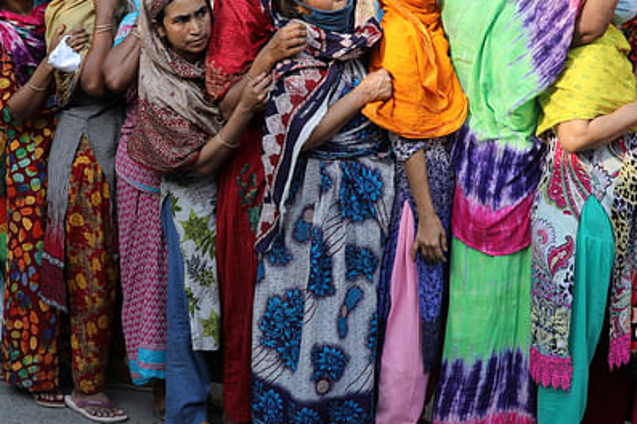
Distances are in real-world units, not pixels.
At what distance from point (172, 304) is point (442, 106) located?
1.20m

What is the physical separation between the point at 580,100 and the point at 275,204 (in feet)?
3.29

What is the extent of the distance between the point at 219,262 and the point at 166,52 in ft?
2.53

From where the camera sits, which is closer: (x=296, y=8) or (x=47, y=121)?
(x=296, y=8)

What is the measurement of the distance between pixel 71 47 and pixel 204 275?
1.03 meters

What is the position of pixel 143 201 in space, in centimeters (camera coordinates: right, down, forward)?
(-64, -4, 370)

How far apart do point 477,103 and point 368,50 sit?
0.39 metres

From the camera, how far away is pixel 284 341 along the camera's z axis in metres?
3.35

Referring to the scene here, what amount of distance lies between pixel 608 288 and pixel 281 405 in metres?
1.10

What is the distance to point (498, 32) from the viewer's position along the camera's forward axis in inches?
125

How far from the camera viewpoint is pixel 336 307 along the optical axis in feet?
10.9

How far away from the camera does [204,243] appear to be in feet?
11.8

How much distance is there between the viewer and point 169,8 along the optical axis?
137 inches

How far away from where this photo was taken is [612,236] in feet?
10.4

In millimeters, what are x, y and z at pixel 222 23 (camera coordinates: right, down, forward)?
(-337, -660, 3499)

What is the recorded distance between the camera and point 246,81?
3.35 meters

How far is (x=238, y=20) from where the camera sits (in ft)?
11.4

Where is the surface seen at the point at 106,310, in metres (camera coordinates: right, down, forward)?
(-0.82, 0.38, 3.93)

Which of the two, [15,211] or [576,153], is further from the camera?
[15,211]

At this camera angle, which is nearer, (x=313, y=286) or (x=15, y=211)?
(x=313, y=286)

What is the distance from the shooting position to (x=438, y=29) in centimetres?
337
